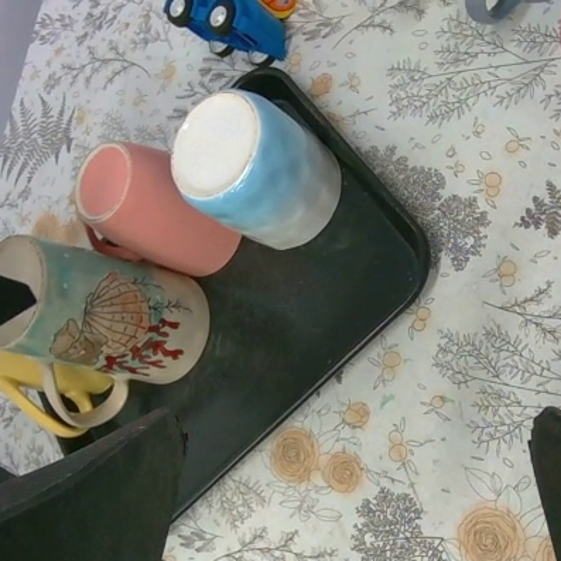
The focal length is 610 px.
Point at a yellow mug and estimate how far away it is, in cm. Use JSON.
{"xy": [10, 370], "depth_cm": 45.2}
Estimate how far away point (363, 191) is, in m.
0.432
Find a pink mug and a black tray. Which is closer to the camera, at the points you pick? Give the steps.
Pink mug: pixel (130, 204), depth ≈ 39.9 cm
Black tray: pixel (305, 300), depth ≈ 44.3 cm
Comparison: 39.9 < 44.3
Closer to the camera: pink mug
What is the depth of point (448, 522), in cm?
37.4
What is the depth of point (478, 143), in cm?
39.9
